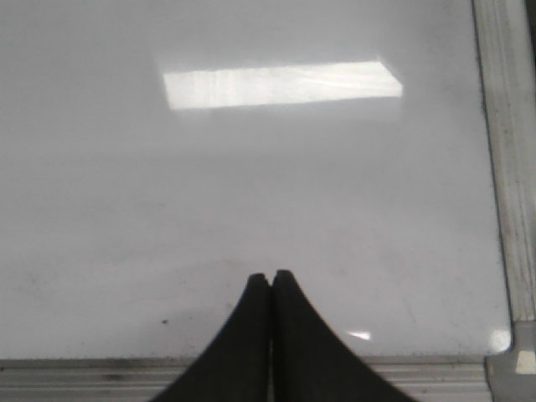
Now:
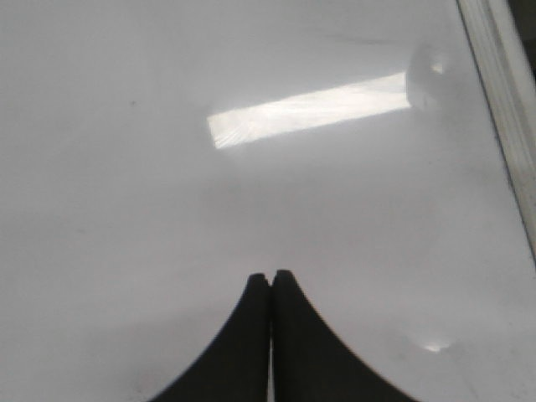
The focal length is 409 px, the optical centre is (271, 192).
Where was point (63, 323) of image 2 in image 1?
out of view
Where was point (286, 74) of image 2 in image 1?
out of view
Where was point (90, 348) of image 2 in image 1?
out of view
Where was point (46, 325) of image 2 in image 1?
out of view
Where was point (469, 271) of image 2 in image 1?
[427, 192]
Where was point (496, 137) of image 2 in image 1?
[477, 59]
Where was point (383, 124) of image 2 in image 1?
[363, 26]
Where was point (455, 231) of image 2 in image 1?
[419, 150]
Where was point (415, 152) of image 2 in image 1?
[393, 61]
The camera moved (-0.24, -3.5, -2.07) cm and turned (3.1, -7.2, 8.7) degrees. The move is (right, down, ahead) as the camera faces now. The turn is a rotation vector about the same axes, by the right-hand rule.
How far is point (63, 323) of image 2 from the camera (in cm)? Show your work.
Match in image 1: out of view, so can't triangulate
Depth by eye ≈ 18.9 cm
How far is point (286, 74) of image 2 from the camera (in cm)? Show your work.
Match in image 1: out of view, so can't triangulate
Depth by eye ≈ 20.2 cm
